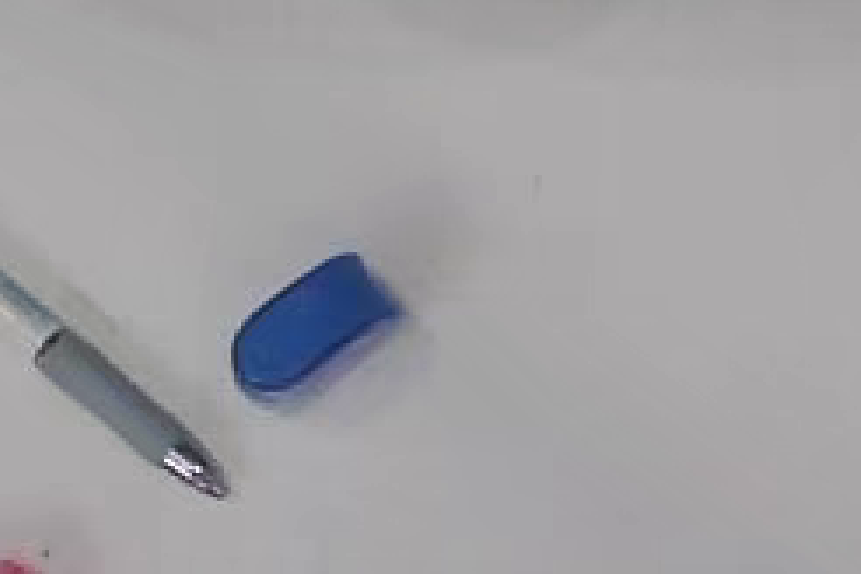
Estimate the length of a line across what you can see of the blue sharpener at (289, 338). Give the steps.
True size ≈ 3.8 cm
Edges: (234, 377), (372, 281)
Size in the image = √((372 - 234)² + (377 - 281)²) = 168 px
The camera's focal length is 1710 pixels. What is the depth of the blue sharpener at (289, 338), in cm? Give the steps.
Distance = focal length · true size / size in the image = 1710 · 3.8 / 168 = 38.7 cm
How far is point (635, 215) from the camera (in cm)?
40.4
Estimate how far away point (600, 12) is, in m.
0.408
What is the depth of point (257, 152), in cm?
41.6
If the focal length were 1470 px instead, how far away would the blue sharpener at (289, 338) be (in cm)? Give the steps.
Distance = focal length · true size / size in the image = 1470 · 3.8 / 168 = 33.2 cm
